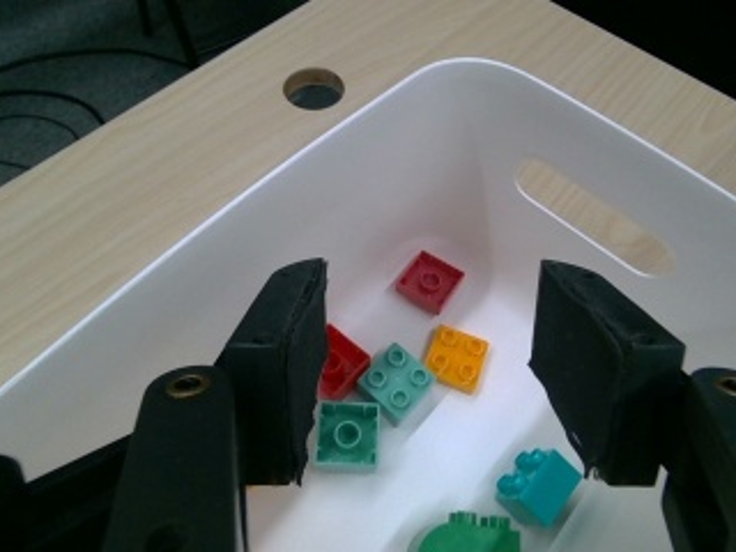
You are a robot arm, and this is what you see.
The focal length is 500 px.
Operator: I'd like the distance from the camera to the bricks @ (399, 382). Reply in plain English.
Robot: The distance from the camera to the bricks @ (399, 382) is 27.1 cm.
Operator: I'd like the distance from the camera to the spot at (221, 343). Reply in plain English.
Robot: The distance from the camera to the spot at (221, 343) is 20.9 cm.
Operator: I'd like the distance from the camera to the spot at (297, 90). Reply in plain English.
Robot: The distance from the camera to the spot at (297, 90) is 41.7 cm.
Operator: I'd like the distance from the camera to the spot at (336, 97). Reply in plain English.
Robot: The distance from the camera to the spot at (336, 97) is 41.3 cm.
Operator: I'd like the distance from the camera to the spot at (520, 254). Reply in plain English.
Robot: The distance from the camera to the spot at (520, 254) is 28.0 cm.
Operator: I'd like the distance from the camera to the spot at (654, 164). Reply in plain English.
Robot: The distance from the camera to the spot at (654, 164) is 19.0 cm.
